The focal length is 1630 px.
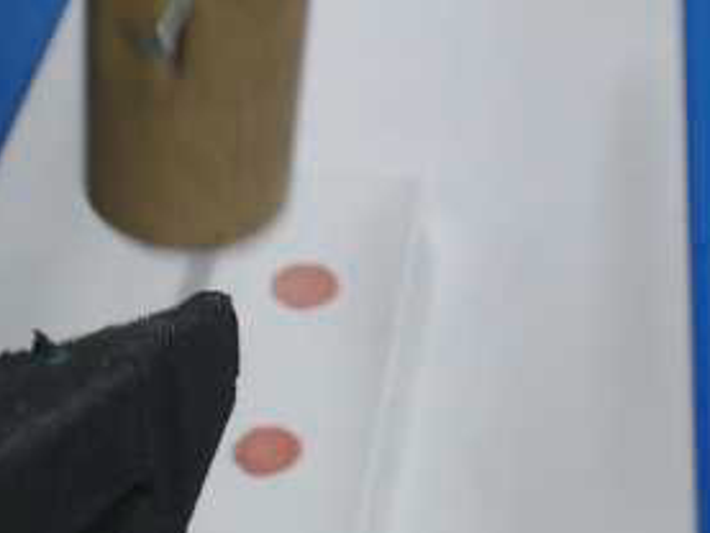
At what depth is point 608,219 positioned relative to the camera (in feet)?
1.66

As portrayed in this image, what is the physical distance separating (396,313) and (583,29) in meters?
0.17

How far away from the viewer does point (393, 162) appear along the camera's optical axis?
0.53 m

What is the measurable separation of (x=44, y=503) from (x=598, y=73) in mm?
462

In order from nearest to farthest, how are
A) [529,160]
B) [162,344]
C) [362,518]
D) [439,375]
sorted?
[162,344] < [362,518] < [439,375] < [529,160]

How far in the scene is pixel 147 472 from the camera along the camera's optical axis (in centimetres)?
14.4

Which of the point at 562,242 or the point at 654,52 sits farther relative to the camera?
the point at 654,52

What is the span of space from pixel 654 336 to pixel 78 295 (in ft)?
0.56

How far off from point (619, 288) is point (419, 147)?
91 millimetres

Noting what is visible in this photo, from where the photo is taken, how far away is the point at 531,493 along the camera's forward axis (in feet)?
1.40

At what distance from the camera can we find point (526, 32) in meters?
0.58

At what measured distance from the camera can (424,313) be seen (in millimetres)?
477

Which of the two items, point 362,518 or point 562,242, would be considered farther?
point 562,242

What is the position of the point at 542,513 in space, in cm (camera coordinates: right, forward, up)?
(4.8, 42.1, -6.4)

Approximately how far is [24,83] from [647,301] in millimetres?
235

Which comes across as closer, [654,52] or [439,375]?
[439,375]

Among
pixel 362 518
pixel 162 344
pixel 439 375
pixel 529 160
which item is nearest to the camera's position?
pixel 162 344

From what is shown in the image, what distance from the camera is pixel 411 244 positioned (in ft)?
1.56

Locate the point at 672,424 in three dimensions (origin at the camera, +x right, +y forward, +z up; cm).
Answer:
(8.7, 44.1, -4.3)

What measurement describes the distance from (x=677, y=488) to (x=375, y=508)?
80 millimetres

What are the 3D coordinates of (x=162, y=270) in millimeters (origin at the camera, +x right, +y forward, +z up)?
(-58, 499, -1)

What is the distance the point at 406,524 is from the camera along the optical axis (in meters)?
0.42

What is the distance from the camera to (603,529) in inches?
16.39
